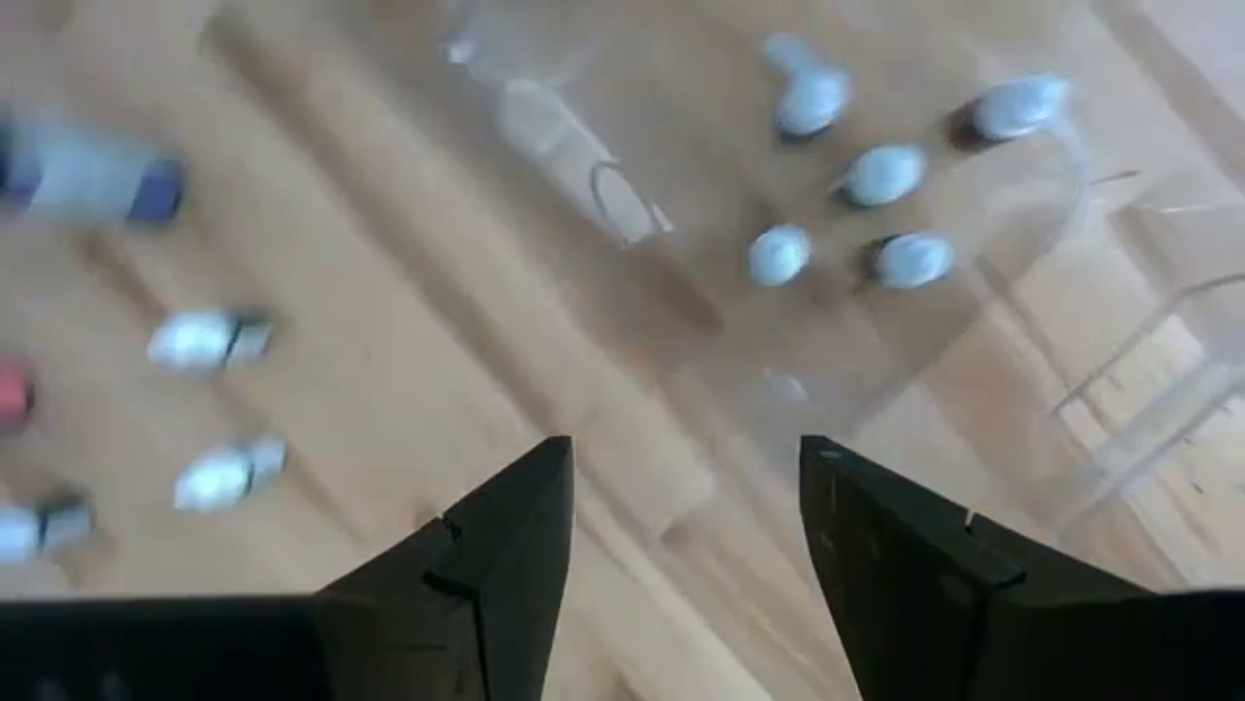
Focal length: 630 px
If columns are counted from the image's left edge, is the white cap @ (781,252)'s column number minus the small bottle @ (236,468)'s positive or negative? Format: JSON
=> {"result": "positive"}
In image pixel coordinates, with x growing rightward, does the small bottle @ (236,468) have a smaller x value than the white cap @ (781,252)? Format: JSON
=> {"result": "yes"}
